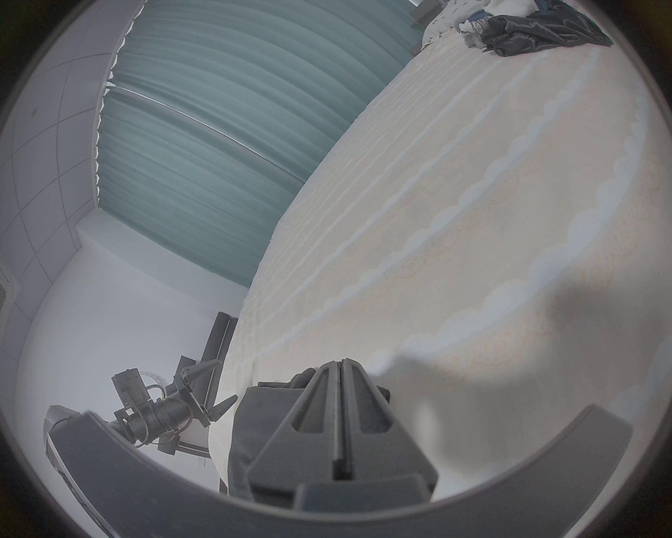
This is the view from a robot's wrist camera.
Which of the two, the point at <336, 145> or the point at <222, 148>, is further from the camera?
the point at <222, 148>
Which of the two, the point at <244, 193> or the point at <457, 233>, is further from the camera?
the point at <244, 193>
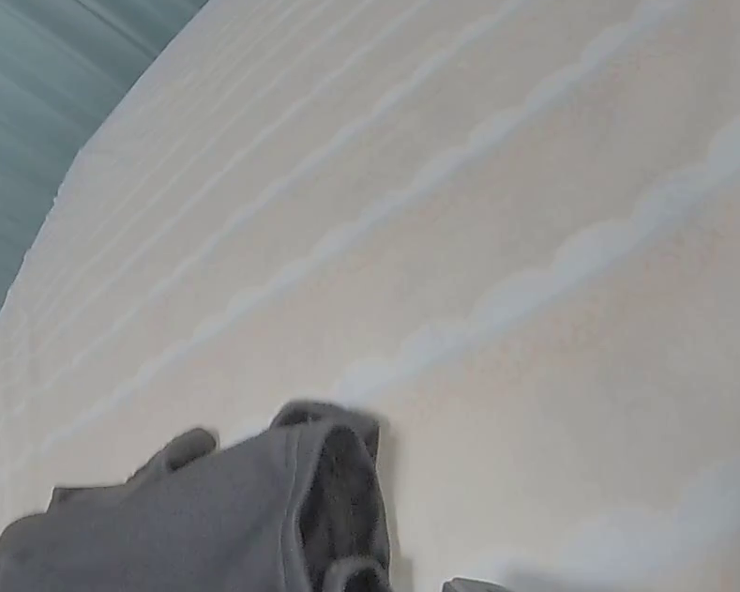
Which of the two, the point at <494, 572> or the point at <28, 309>, is further from the camera?
the point at <28, 309>
Which of the two, the point at <467, 239> or the point at <436, 63>, is further from the camera?
the point at <436, 63>
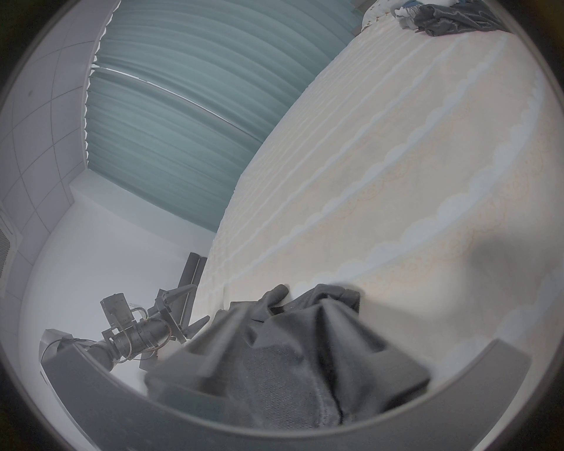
Which of the two, the point at <320, 174> or the point at <234, 184>, is further from the camera?
the point at <234, 184>
Which of the two, the point at <159, 291> or the point at <400, 220>, is further from the camera?
the point at <159, 291>
